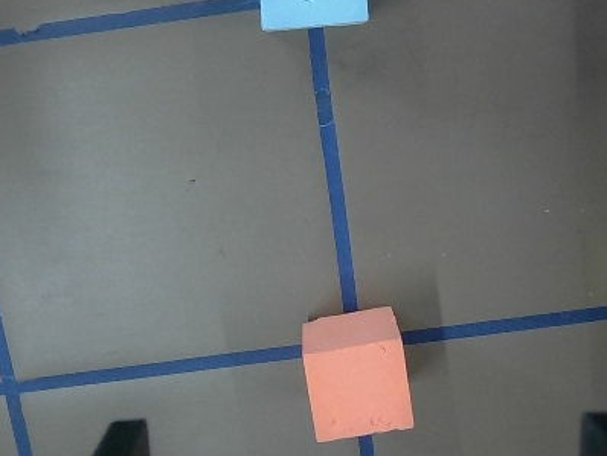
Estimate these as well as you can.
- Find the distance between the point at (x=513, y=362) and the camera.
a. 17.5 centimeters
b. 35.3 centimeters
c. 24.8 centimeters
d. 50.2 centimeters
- d.
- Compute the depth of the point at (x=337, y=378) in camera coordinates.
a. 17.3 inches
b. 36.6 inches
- a.
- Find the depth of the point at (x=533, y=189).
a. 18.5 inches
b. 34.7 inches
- a.
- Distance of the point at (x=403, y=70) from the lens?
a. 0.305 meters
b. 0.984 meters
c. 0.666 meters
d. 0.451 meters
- d.
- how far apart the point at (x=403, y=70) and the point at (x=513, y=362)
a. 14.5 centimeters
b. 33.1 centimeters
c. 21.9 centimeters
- c.
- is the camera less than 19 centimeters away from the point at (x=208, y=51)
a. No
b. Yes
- a.
